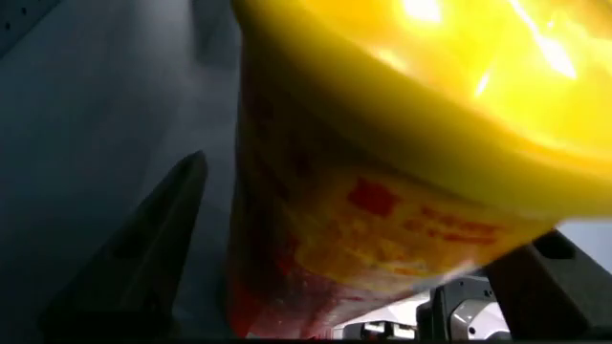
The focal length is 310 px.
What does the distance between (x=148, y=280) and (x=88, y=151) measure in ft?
0.71

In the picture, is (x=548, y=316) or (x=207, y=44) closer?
(x=548, y=316)

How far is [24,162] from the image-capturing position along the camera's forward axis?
227mm

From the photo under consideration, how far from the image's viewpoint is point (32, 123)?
247 millimetres

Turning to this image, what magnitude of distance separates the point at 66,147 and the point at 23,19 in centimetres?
16.3

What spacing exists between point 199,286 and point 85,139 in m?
0.15

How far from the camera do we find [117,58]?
304 millimetres

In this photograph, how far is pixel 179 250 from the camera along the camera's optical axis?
9.8cm

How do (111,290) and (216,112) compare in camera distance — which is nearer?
(111,290)

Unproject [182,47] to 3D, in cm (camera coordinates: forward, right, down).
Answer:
(33.0, -13.1, -13.9)

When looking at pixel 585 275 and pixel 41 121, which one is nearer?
pixel 585 275

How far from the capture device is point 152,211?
0.09m

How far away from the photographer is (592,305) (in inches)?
2.70

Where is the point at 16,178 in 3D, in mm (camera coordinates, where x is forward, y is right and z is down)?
(219, -204, 0)

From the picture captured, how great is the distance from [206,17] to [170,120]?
0.17 metres

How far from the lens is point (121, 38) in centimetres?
32.2

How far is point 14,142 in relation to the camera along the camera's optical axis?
0.23 meters
